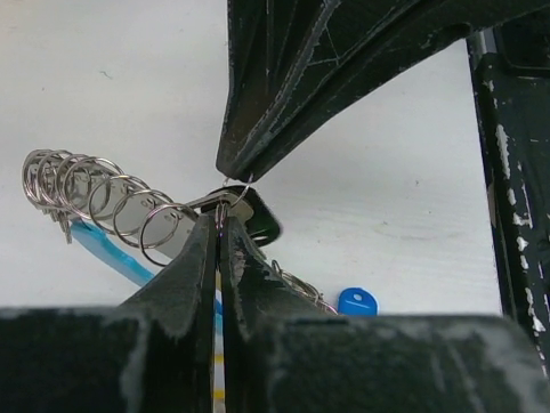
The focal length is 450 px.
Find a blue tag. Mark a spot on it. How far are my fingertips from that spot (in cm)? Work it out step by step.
Where the fingertips would meet: pixel (218, 225), depth ≈ 14.9 cm
Blue tag: pixel (357, 300), depth ≈ 25.3 cm
Ahead = object depth - fingertip depth = 25.3 - 14.9 = 10.4 cm
Right of the fingertips ≈ 7.7 cm
Down from the fingertips ≈ 5.7 cm
Distance = √(ahead² + right² + down²) = √(10.4² + 7.7² + 5.7²) = 14.1 cm
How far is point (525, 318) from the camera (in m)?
0.24
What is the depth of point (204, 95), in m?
0.37
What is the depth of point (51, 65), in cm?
41.5
